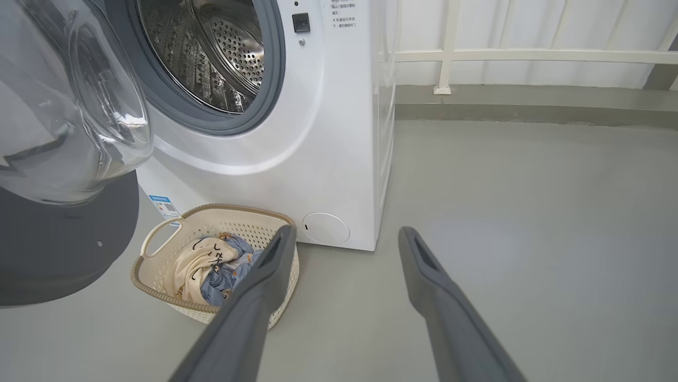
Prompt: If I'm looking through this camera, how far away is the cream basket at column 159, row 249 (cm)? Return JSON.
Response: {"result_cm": 50.1}

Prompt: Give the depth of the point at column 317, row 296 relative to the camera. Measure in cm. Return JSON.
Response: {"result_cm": 51.4}

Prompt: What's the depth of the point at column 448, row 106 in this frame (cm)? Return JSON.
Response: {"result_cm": 102.7}

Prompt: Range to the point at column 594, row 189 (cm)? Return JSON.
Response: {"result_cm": 65.8}

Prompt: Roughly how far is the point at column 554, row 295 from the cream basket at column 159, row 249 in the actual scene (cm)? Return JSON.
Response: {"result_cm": 74.4}

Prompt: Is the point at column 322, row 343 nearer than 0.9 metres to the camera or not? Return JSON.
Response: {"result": true}

